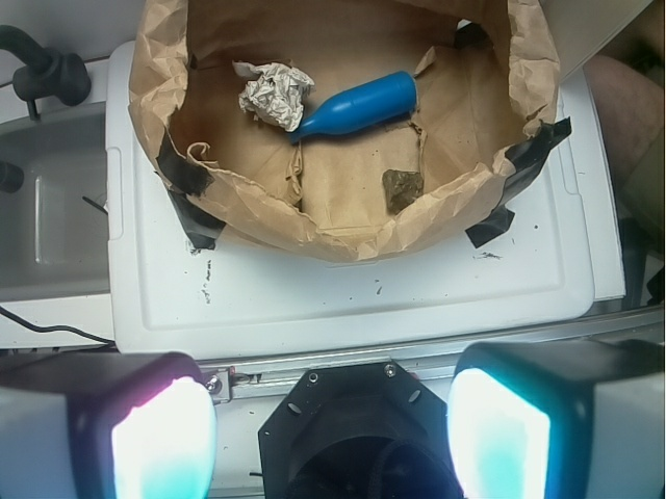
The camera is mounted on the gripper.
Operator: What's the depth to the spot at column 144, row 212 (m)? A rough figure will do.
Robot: It's 0.29 m away.
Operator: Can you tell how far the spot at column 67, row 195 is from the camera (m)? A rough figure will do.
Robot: Its depth is about 0.34 m.
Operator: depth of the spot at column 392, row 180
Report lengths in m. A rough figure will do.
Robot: The camera is 0.27 m from the spot at column 392, row 180.
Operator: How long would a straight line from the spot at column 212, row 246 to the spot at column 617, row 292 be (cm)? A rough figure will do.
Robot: I'd say 35 cm.
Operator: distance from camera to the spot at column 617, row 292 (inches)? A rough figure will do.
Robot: That's 11 in.
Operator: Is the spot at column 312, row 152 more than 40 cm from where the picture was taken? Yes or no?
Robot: No
